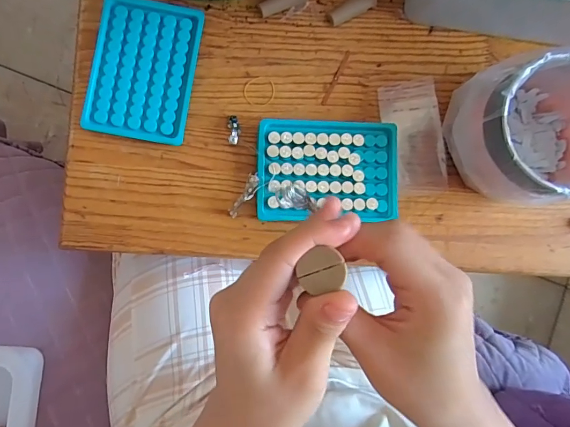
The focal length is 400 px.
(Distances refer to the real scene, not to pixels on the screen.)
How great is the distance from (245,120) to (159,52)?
0.104 m

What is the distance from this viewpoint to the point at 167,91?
0.365 metres

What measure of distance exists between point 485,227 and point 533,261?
58mm

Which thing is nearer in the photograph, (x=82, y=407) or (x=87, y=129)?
(x=87, y=129)

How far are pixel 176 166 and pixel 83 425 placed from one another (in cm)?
31.6

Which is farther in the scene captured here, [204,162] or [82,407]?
[82,407]

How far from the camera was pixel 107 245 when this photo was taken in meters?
0.362

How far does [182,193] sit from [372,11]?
10.44 inches

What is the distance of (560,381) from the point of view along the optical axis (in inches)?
22.90

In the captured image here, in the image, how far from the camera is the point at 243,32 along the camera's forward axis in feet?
1.276

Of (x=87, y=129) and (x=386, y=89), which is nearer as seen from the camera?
(x=87, y=129)

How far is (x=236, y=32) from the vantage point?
388 millimetres

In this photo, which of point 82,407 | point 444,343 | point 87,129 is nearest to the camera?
point 444,343

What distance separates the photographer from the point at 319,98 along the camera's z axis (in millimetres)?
402

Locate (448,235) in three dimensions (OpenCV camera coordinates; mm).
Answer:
(159, 21, 419)

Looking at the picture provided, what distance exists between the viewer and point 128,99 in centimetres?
35.9

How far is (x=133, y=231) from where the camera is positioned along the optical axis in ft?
1.206

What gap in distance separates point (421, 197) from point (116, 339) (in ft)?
1.144

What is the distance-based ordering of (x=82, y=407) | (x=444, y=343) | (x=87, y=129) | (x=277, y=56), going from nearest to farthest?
1. (x=444, y=343)
2. (x=87, y=129)
3. (x=277, y=56)
4. (x=82, y=407)

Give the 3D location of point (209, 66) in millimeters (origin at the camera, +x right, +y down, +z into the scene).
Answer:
(-75, -146, 381)

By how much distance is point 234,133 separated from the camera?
373mm

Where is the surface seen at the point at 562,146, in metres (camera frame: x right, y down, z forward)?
(0.264, -0.066, 0.417)

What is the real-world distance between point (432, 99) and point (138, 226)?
0.320 meters
